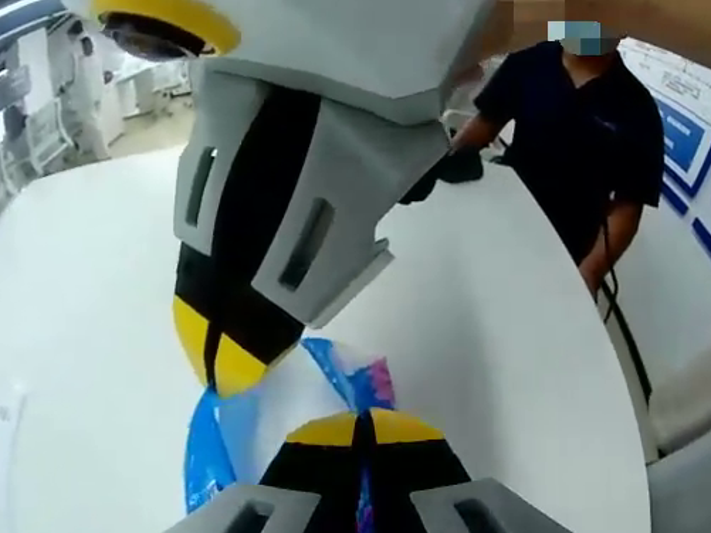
I need the actual distance from the spot at pixel <612, 356> to the spot at pixel <354, 211>, not the on-screen one. [mm] Just the number. 290
I need the actual distance from the spot at pixel <345, 255> to the spot at pixel <206, 400>, not the on-screen one. [mm] Just the number. 98
I need the actual distance from the spot at pixel <495, 471> to the spot at pixel <470, 166>, not the on-screen one. [mm] Just the number. 371
From where the camera is, is the spot at pixel <470, 166> the more distant one compared to the spot at pixel <354, 211>? (Y/N) Y
